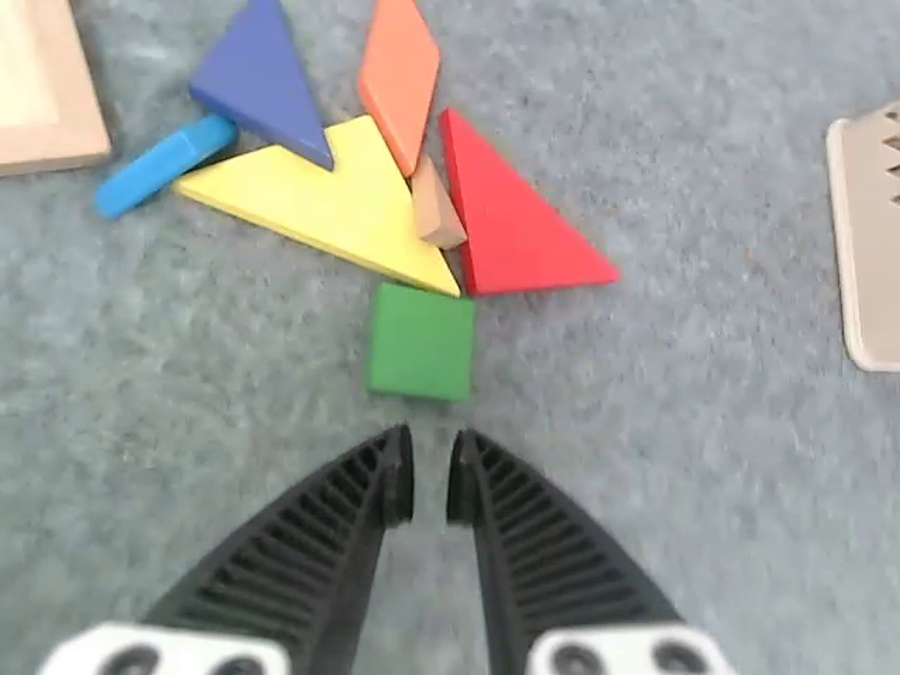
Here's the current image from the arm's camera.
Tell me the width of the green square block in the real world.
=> Probably around 0.037 m.
